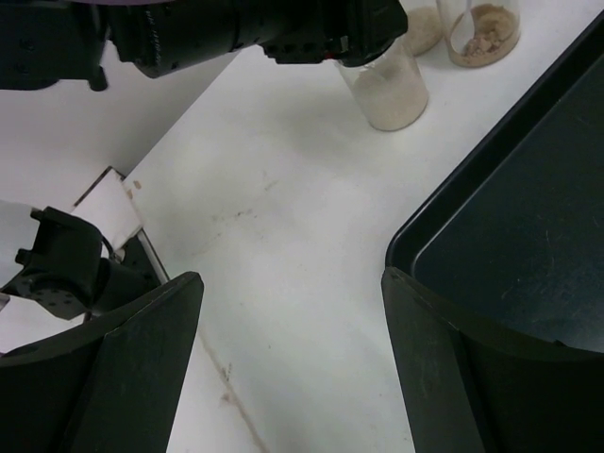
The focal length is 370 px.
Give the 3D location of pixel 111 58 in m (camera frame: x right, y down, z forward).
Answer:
(-0.301, -0.270, 0.576)

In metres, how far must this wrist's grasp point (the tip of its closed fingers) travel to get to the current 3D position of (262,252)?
0.247

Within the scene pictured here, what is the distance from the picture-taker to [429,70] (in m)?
0.388

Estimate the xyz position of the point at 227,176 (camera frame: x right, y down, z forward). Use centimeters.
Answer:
(-9.9, -6.9, 48.3)

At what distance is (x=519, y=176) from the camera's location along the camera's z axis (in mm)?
291

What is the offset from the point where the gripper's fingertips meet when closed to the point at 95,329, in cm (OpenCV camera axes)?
(-4.4, 0.4, -6.2)

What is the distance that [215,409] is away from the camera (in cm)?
33.1

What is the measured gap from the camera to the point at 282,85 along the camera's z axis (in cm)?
51.3

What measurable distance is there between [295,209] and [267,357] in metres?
0.152

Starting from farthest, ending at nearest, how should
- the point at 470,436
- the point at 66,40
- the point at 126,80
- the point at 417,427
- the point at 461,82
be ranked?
1. the point at 126,80
2. the point at 461,82
3. the point at 66,40
4. the point at 417,427
5. the point at 470,436

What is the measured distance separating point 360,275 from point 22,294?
12.11 inches

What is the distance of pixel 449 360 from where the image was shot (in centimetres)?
8.1

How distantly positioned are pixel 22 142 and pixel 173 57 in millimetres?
519

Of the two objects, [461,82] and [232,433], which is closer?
[232,433]

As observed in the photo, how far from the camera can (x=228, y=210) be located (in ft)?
1.483

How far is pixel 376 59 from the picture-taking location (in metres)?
0.299

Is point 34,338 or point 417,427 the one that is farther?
point 34,338

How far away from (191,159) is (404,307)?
487mm

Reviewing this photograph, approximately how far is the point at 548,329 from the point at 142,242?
0.473 m

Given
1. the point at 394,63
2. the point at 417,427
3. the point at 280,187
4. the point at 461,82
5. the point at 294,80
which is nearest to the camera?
the point at 417,427

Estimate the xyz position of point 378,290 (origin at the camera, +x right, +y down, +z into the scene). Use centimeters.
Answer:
(6.3, 5.0, 30.9)

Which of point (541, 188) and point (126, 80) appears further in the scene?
point (126, 80)

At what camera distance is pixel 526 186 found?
285mm

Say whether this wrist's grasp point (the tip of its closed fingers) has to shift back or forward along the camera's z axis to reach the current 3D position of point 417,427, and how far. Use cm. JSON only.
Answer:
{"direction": "back", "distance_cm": 4.3}

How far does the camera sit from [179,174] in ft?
1.786

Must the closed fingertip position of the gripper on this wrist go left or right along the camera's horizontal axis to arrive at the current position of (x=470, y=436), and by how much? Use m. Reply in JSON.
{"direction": "right", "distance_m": 0.038}

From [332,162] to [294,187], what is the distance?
0.049m
